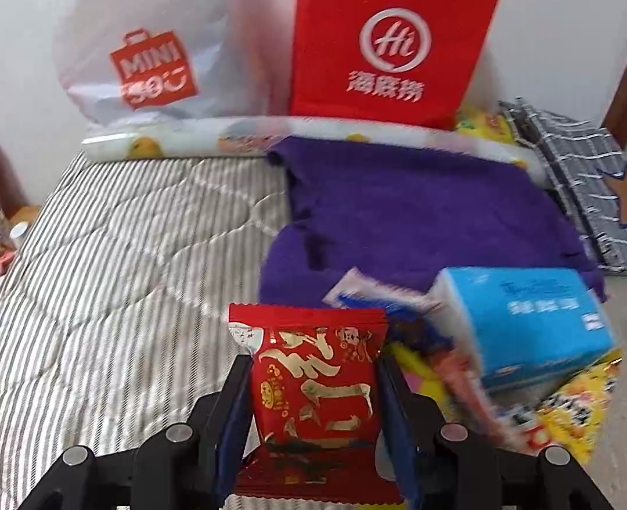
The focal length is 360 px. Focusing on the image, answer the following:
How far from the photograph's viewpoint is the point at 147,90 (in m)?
0.345

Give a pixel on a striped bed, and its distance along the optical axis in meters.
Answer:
[101,278], 0.267 meters

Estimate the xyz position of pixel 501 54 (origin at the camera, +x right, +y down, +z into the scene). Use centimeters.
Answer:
(31.5, -34.4, 47.5)

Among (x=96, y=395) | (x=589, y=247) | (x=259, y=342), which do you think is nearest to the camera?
(x=259, y=342)

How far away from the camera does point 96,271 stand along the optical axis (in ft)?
0.892

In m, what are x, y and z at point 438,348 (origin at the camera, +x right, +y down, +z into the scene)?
(0.077, 0.057, 0.205)

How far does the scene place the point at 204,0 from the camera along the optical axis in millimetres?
279

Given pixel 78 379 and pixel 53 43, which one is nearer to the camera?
pixel 78 379

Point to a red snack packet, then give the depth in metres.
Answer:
[316, 377], 0.095 metres

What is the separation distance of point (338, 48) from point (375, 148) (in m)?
0.132

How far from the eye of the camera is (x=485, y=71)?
498mm

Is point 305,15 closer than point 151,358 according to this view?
No

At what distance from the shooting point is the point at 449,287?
0.768ft

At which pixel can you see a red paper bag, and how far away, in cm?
(388, 46), 36.9 cm

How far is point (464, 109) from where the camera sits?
50.8cm

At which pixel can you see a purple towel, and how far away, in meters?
(414, 214), 0.366 meters

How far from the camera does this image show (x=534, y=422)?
0.170 metres

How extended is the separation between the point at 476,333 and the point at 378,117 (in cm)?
33.1

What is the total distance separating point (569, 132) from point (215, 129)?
0.586m

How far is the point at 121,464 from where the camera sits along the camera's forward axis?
6.4cm

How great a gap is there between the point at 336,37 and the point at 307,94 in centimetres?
8.5
